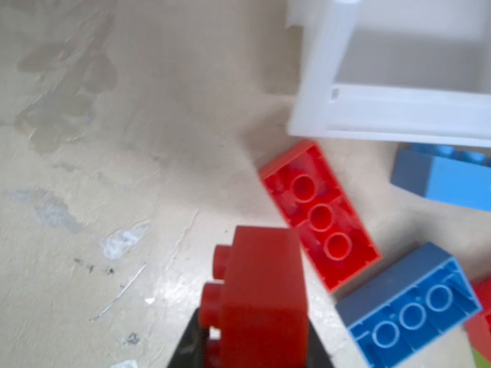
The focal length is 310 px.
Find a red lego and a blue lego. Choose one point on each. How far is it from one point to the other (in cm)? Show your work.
Red lego: pixel (298, 178), depth: about 15.2 cm
Blue lego: pixel (419, 298), depth: about 16.1 cm
Difference in the image plane: about 8.7 cm
Depth difference = 16.1 - 15.2 = 0.9 cm
Total distance = sqrt(difference in the image plane^2 + depth difference^2) = sqrt(8.7^2 + 0.9^2) = 8.7 cm
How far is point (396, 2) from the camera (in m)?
0.17
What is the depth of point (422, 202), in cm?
17.8
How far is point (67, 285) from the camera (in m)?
0.17
